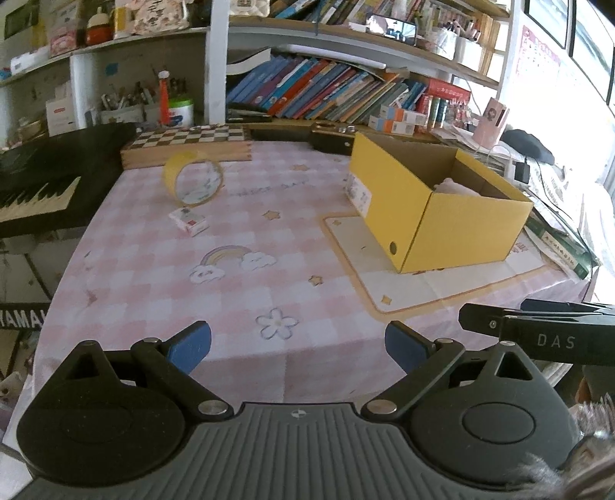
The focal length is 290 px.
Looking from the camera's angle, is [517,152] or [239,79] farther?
[517,152]

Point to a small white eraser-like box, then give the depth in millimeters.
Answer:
[189,222], 370 millimeters

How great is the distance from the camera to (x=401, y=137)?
807mm

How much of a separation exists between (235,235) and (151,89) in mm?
707

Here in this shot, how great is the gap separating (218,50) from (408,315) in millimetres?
667

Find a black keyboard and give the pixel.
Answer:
(42, 181)

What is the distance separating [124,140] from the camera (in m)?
0.544

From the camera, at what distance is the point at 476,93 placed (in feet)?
3.056

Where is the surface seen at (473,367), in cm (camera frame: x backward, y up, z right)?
(-7.5, -3.6, 5.7)

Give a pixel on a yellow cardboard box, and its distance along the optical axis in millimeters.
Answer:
(461, 226), 322 millimeters

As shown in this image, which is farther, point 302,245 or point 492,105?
point 492,105

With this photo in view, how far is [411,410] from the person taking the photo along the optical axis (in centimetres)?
5.9

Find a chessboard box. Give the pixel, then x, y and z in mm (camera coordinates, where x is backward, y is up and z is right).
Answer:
(189, 144), at (-532, 230, -222)

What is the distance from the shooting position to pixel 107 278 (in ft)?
0.964

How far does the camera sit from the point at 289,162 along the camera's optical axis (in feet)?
1.968

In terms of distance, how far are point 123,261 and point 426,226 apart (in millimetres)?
373

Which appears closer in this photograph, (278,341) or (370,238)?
(278,341)

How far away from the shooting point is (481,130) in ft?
2.337

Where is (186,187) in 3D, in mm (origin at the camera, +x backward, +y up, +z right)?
(-474, 121, -195)

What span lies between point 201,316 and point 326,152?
54.0cm

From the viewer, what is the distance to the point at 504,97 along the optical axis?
0.720m
